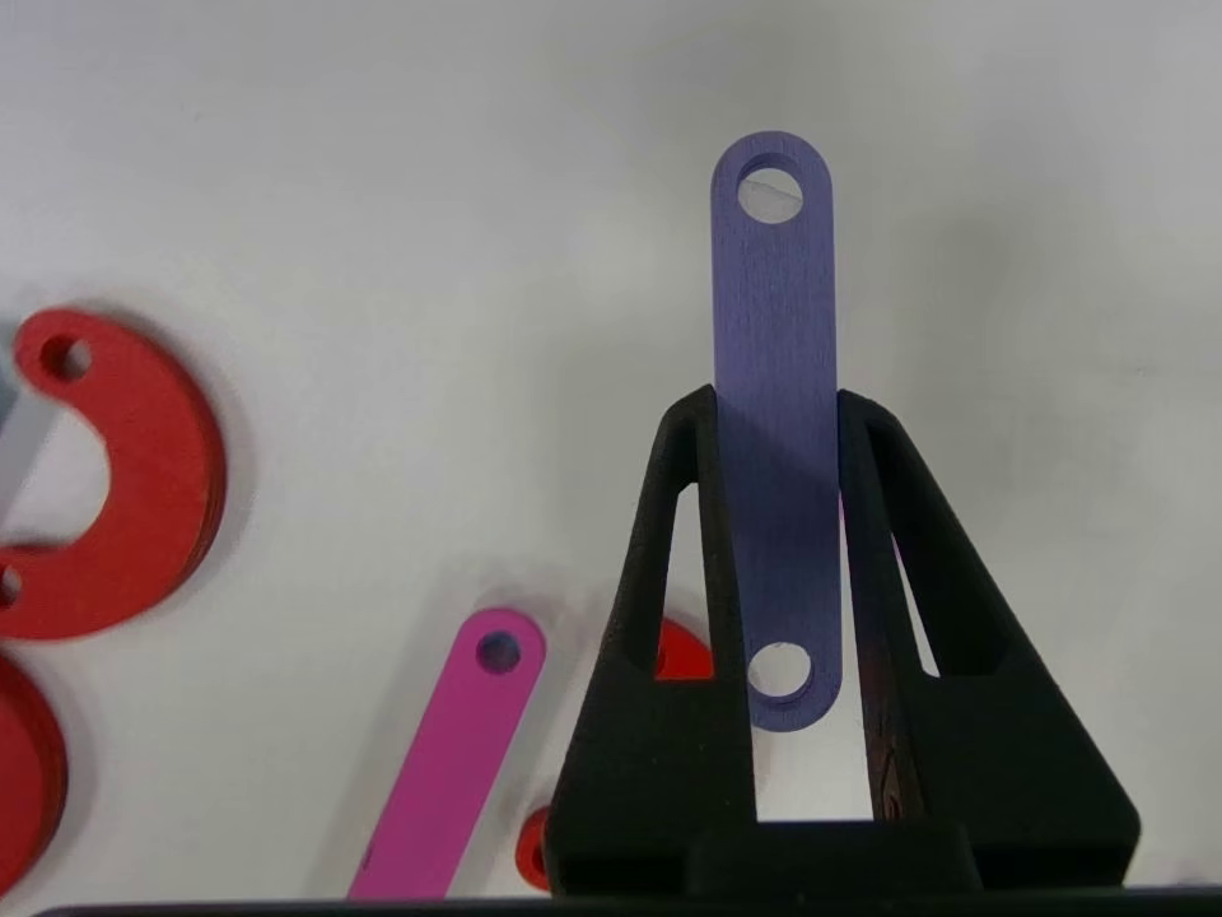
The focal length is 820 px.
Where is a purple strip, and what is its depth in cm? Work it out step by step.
Location: (775, 420)
Opposite edges: (717, 433), (836, 430)
Size in pixels = √((836 - 717)² + (433 - 430)²) = 119 px
True size ≈ 1.8 cm
Depth = focal length · true size / size in pixels = 820 · 1.8 / 119 = 12.4 cm
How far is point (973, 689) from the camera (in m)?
0.079
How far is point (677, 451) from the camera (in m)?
0.116
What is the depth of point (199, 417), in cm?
17.4
